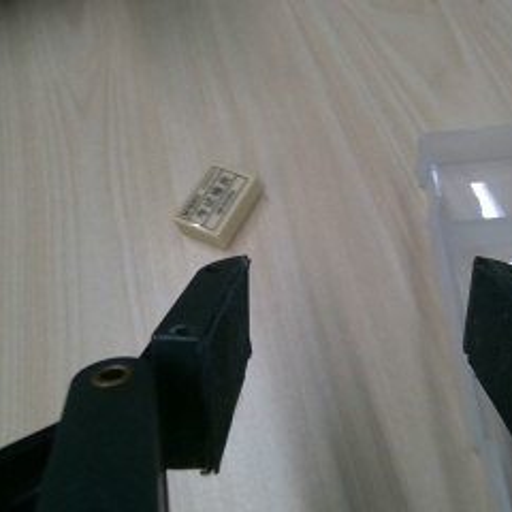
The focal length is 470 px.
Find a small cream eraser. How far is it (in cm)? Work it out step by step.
Location: (225, 197)
Edges: (198, 237), (240, 170)
Span in the image = sqrt((240 - 198)**2 + (237 - 170)**2) = 79 px
Real span ~ 3.3 cm
Distance = focal length * real span / span in the image = 470 * 3.3 / 79 = 19.6 cm
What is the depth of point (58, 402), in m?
0.170
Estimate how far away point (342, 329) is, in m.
0.173
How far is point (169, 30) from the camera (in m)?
0.261
